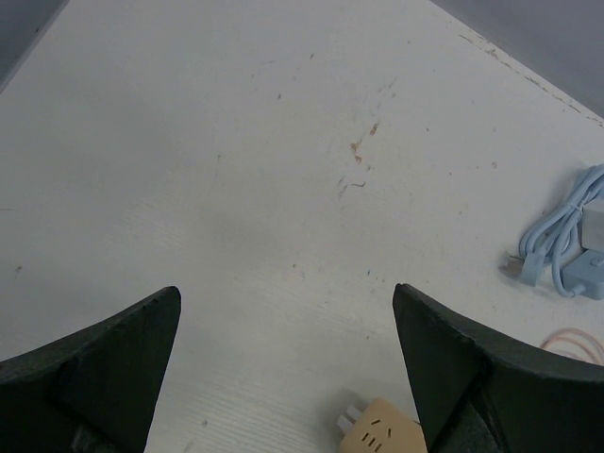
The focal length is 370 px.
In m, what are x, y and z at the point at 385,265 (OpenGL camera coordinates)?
(0.079, -0.037, -0.376)

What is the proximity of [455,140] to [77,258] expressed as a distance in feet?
1.32

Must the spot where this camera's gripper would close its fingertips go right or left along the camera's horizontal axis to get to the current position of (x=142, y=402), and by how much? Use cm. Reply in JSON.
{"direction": "left", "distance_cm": 4.2}

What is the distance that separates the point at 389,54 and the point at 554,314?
1.188 ft

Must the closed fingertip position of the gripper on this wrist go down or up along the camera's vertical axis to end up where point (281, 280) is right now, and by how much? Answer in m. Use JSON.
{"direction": "down", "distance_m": 0.023}

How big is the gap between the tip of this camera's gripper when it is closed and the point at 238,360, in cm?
20.2

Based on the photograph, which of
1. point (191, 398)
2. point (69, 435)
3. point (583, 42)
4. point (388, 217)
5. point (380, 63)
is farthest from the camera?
point (583, 42)

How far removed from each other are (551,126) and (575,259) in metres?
0.17

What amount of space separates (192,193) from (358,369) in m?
0.23

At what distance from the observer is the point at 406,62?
424 mm

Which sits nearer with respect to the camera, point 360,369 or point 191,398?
point 191,398

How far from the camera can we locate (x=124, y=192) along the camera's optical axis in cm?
31.4

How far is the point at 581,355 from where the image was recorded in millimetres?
435

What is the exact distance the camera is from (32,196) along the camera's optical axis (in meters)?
0.29

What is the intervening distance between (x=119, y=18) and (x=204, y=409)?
358 millimetres

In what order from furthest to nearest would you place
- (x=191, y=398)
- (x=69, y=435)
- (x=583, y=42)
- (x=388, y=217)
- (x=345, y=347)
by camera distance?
1. (x=583, y=42)
2. (x=388, y=217)
3. (x=345, y=347)
4. (x=191, y=398)
5. (x=69, y=435)

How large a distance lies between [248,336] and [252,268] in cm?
6.0

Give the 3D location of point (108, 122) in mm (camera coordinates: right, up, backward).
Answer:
(-175, 94, -319)

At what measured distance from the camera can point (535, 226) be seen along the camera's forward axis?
0.43m

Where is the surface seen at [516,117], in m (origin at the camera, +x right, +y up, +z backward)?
(0.265, 0.142, -0.462)

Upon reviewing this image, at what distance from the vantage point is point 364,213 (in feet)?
1.24

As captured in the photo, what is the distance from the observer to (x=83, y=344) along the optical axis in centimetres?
8.7

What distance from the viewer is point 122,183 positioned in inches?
12.40

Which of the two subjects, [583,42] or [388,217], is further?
[583,42]

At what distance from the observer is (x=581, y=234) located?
0.45 m

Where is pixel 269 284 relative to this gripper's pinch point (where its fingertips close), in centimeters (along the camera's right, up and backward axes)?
(-2.7, -2.6, -19.1)

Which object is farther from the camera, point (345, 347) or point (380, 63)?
point (380, 63)
